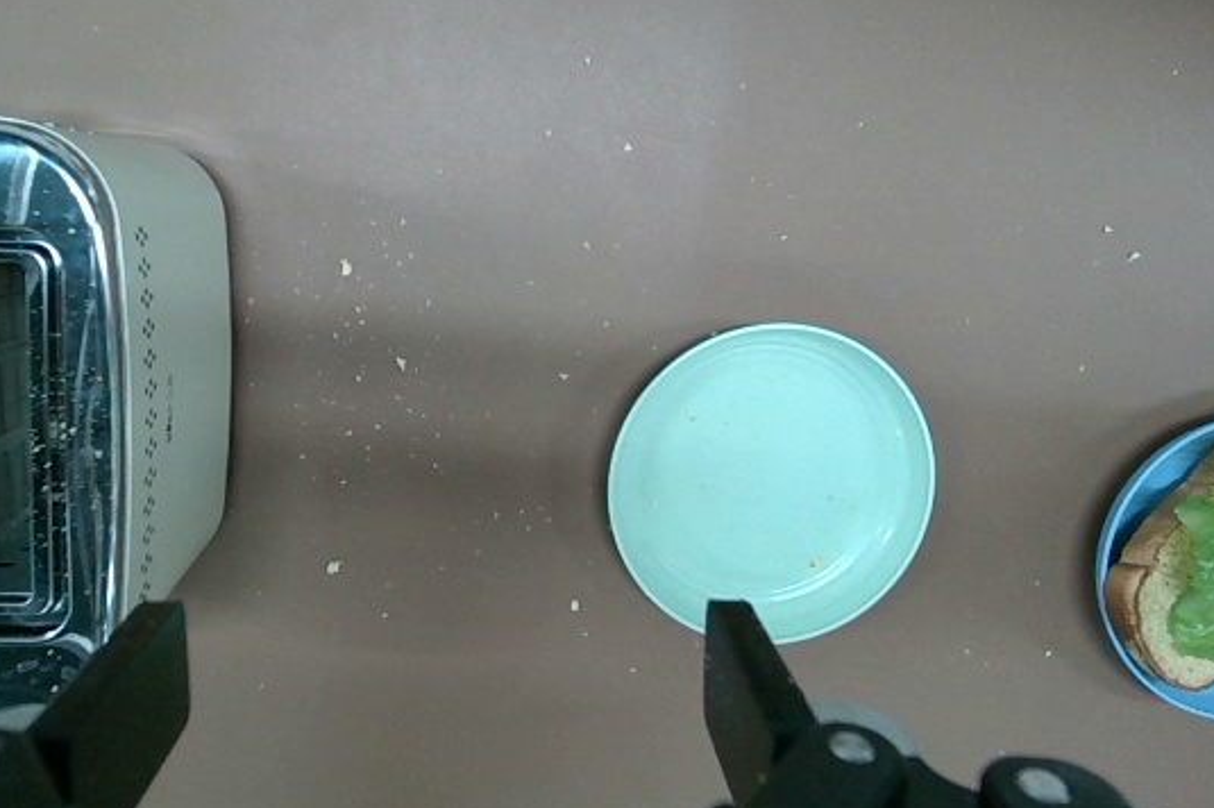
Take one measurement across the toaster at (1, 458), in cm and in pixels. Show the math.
Actual span ~ 23.9 cm
Edges: (1, 116), (1, 711)
Span in the image = 711 - 116 = 595 px
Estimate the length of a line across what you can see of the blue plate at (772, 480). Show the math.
Actual span ~ 19.9 cm
Edges: (609, 483), (933, 483)
Span in the image = 933 - 609 = 324 px
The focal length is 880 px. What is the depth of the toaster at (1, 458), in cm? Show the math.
Depth = focal length * actual span / span in the image = 880 * 23.9 / 595 = 35.3 cm
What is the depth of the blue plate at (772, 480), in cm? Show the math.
Depth = focal length * actual span / span in the image = 880 * 19.9 / 324 = 54.0 cm
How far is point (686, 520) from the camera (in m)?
0.54
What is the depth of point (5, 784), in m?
0.10
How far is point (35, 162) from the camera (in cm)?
33.0
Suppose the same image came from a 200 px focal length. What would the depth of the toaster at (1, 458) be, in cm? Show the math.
Depth = focal length * actual span / span in the image = 200 * 23.9 / 595 = 8.0 cm
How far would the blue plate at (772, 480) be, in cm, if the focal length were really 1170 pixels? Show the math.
Depth = focal length * actual span / span in the image = 1170 * 19.9 / 324 = 71.9 cm
